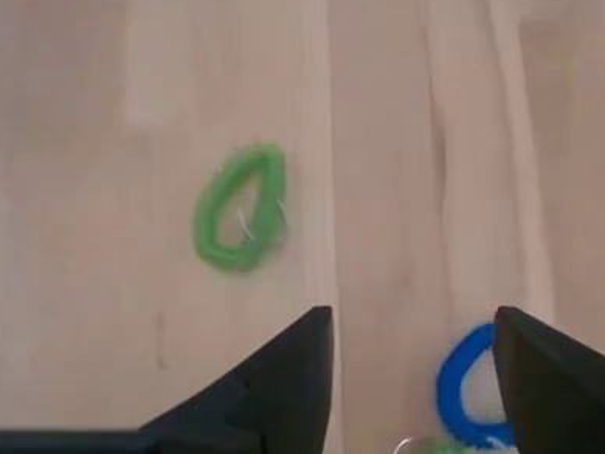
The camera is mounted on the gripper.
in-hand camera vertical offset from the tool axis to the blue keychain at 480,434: 0.090 m down
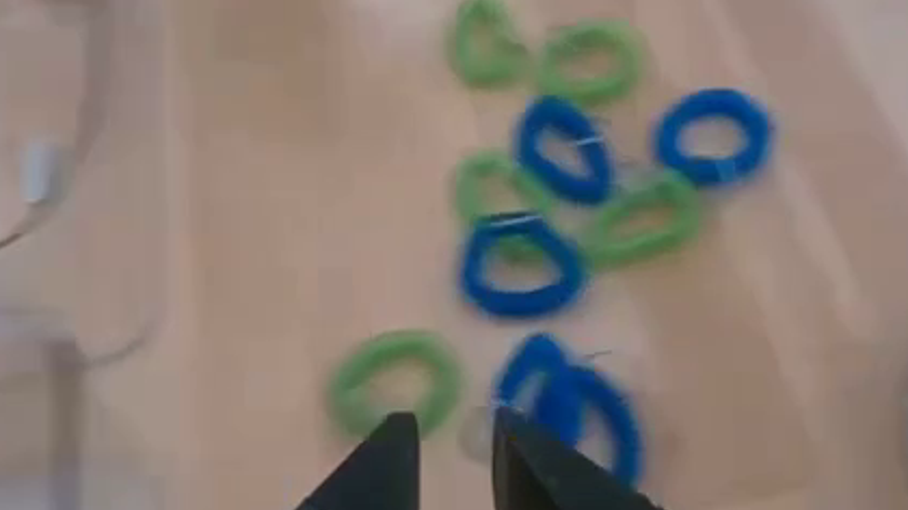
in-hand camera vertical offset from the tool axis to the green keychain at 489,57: 0.067 m up
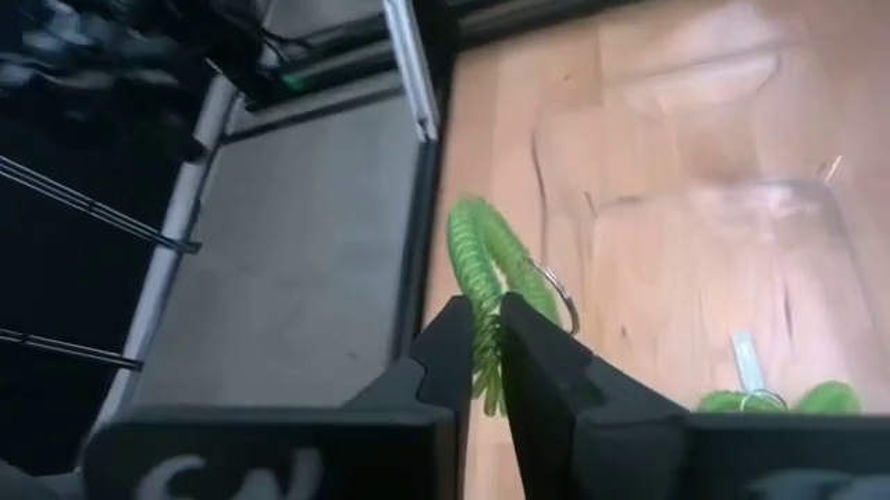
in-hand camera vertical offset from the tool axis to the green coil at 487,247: 0.010 m up
